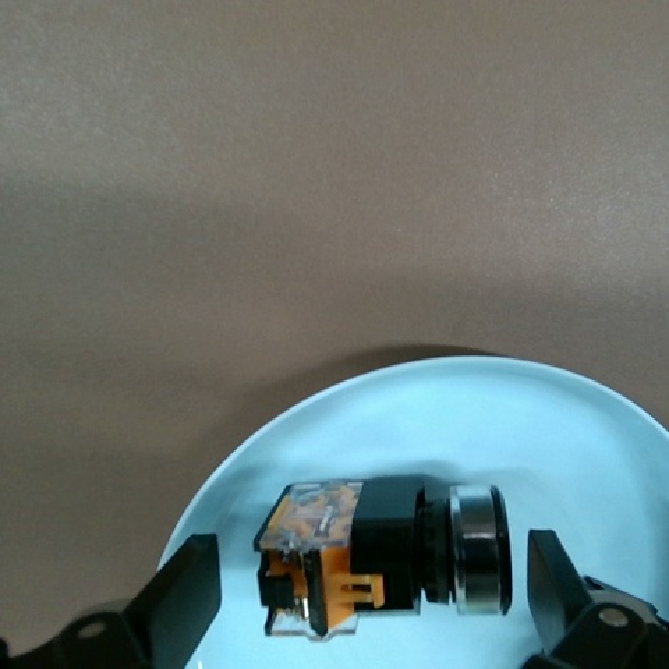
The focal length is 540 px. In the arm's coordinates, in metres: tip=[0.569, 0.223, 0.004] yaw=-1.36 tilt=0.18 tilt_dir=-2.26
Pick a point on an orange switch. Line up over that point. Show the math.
Orange switch: pixel (379, 559)
Spot straight below the gripper: (376, 545)
Offset right in the image ≈ 0.000 m
Offset up in the image ≈ 0.011 m (measured parallel to the ground, though from here the point appears below the landing spot)
Image right, in the arm's axes = (cos(yaw), sin(yaw)) = (cos(-1.36), sin(-1.36)) = (0.209, -0.978)
Image up, in the arm's axes = (-sin(yaw), cos(yaw)) = (0.978, 0.209)
Move = offset right * image right + offset up * image up = 0.000 * (0.209, -0.978) + 0.011 * (0.978, 0.209) = (0.011, 0.002) m
Goal = tip + move = (0.569, 0.223) + (0.011, 0.002) = (0.580, 0.225) m
Distance to move = sqrt(0.011^2 + 0.002^2) = 0.011 m
Lined up to begin with (within 0.02 m)? 0.011 < 0.02, so yes
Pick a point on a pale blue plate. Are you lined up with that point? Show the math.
Pale blue plate: pixel (587, 446)
Spot straight below the gripper: (376, 545)
Offset right in the image ≈ 0.071 m
Offset up in the image ≈ 0.022 m
Image right, in the arm's axes = (cos(yaw), sin(yaw)) = (cos(-1.36), sin(-1.36)) = (0.209, -0.978)
Image up, in the arm's axes = (-sin(yaw), cos(yaw)) = (0.978, 0.209)
Move = offset right * image right + offset up * image up = 0.071 * (0.209, -0.978) + 0.022 * (0.978, 0.209) = (0.036, -0.065) m
Goal = tip + move = (0.569, 0.223) + (0.036, -0.065) = (0.605, 0.158) m
Distance to move = sqrt(0.036^2 + (-0.065)^2) = 0.074 m
Lined up (within 0.02 m)? 0.074 >= 0.02, so no
